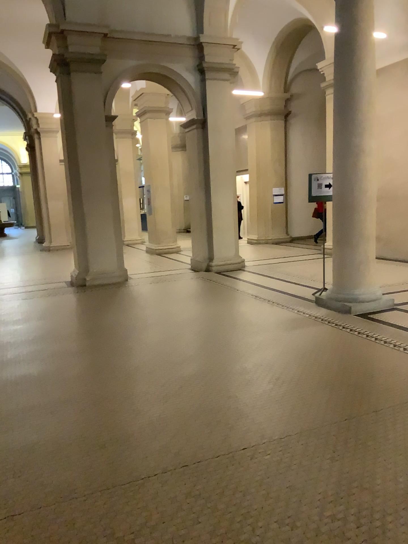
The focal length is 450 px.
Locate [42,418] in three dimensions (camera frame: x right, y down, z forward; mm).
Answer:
(-1172, 1114, 3295)

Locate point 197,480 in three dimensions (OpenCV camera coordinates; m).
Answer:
(-0.03, 1.18, 2.48)

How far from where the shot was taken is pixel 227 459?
2.66 meters

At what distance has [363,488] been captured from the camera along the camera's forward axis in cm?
234

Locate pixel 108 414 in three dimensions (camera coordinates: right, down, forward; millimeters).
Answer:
(-693, 1085, 3301)

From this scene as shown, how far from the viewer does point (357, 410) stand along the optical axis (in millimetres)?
3178

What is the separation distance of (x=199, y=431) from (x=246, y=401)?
0.53 metres

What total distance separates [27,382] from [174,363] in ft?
4.27

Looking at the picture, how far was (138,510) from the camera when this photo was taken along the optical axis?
226 cm

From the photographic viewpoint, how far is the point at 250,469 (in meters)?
2.55

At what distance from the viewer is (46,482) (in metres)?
2.53

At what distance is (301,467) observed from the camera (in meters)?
2.55

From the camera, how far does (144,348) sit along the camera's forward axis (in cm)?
467

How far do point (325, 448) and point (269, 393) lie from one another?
2.74ft

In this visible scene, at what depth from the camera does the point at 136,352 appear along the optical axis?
4555mm
